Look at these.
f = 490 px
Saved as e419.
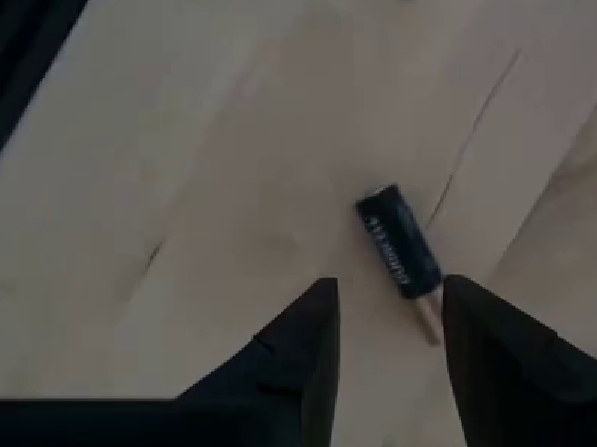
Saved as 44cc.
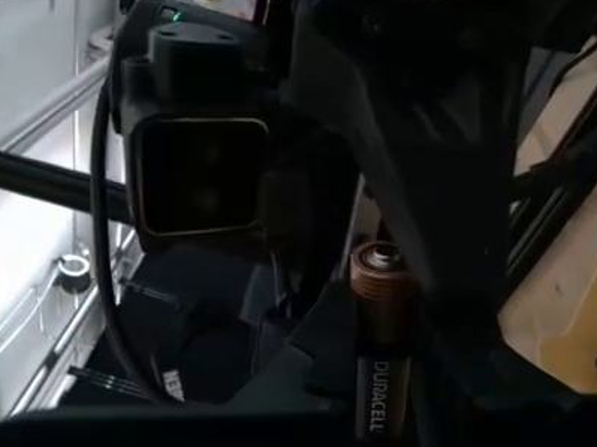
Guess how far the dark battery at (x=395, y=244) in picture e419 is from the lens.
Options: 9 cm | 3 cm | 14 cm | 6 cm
14 cm
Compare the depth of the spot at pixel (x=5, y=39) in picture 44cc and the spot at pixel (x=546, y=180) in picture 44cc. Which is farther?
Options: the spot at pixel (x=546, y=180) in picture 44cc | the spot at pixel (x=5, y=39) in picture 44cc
the spot at pixel (x=5, y=39) in picture 44cc
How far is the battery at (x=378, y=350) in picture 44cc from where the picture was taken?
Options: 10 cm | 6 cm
10 cm
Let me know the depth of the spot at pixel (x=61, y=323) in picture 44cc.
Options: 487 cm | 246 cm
487 cm
